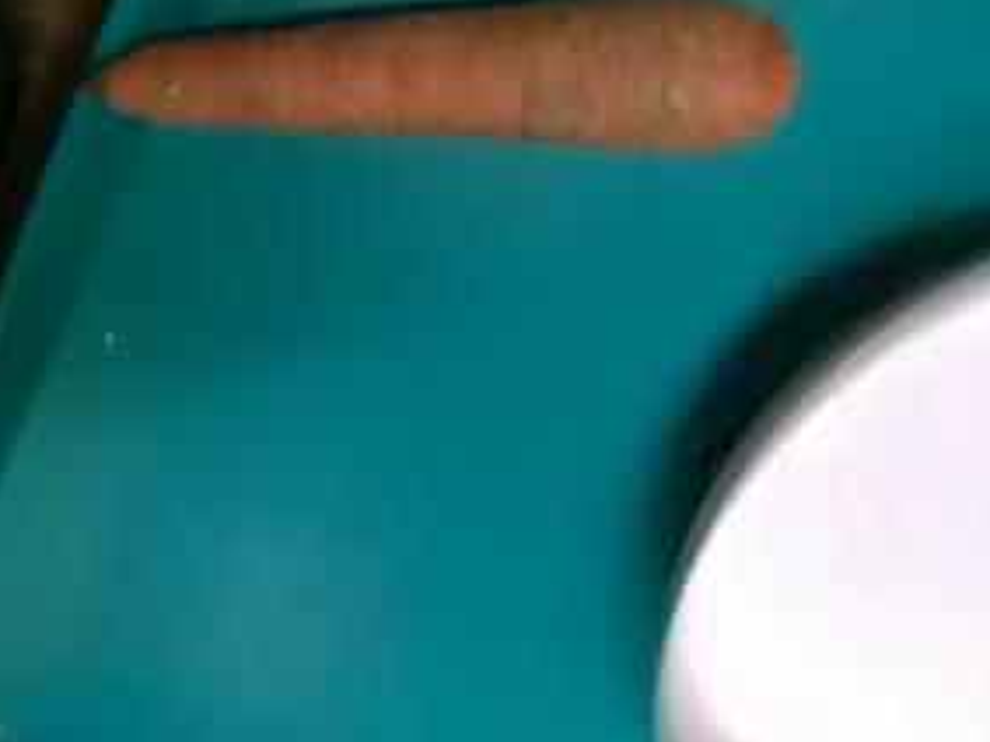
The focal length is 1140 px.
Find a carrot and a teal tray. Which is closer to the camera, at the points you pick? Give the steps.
Carrot: pixel (617, 68), depth ≈ 20.0 cm
Teal tray: pixel (285, 568), depth ≈ 27.2 cm
Depths: 20.0 < 27.2
Closer: carrot
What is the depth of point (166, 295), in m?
0.24
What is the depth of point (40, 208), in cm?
21.6
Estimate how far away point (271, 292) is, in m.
0.24
